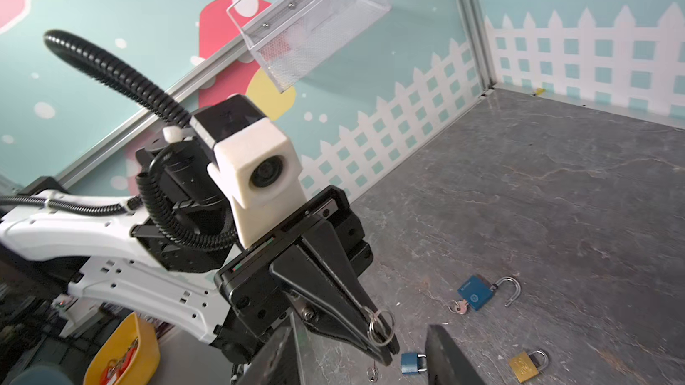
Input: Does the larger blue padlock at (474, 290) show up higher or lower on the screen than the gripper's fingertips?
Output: higher
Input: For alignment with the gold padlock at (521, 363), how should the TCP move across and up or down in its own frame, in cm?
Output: 19 cm to the right and 24 cm down
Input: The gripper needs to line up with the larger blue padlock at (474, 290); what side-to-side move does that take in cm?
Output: 17 cm to the right
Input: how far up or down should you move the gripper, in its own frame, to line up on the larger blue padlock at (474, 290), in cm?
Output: 23 cm down
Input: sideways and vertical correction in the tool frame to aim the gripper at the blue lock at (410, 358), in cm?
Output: 7 cm to the right and 30 cm down
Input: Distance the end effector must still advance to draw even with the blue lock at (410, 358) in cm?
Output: ~19 cm
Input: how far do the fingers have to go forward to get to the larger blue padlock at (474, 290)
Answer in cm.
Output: ~24 cm
